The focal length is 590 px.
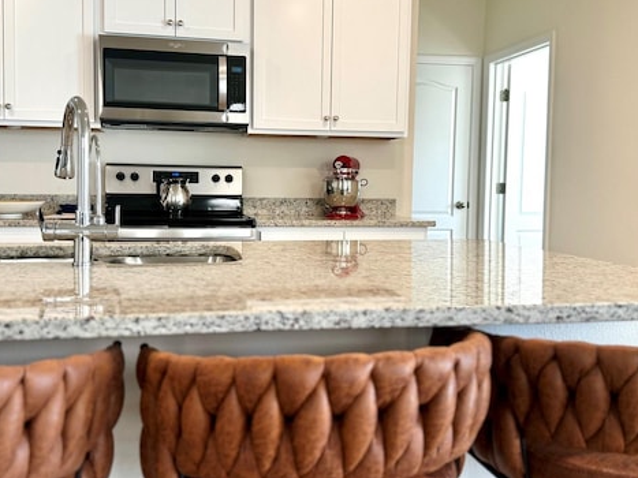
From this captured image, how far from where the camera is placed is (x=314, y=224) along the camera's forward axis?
118 inches

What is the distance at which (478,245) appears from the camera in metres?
1.86

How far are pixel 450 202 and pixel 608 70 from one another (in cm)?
170

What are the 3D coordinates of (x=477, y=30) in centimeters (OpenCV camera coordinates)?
(129, -170, 478)

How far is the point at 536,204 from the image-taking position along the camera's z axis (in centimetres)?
476

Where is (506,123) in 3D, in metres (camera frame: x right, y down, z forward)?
(1.48, -0.92, 4.68)

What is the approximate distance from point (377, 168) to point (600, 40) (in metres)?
1.51

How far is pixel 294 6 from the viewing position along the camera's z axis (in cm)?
308

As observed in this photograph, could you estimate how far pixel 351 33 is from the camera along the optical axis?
317cm

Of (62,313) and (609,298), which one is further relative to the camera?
(609,298)

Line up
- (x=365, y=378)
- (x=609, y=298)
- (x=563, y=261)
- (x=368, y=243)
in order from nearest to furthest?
(x=365, y=378) < (x=609, y=298) < (x=563, y=261) < (x=368, y=243)

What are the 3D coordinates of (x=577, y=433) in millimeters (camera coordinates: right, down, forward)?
(380, 286, 901)

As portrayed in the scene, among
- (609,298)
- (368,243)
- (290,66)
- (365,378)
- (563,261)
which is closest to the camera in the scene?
(365,378)

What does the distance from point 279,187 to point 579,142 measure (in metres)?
1.90

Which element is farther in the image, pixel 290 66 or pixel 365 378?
pixel 290 66

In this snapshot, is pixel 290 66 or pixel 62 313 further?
pixel 290 66

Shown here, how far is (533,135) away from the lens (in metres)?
4.67

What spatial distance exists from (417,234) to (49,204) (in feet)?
6.65

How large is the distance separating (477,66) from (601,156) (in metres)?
1.64

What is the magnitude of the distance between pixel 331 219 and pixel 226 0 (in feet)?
4.30

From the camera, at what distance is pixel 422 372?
0.79m

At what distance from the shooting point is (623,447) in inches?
34.9

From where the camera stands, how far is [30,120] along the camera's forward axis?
2.88 metres
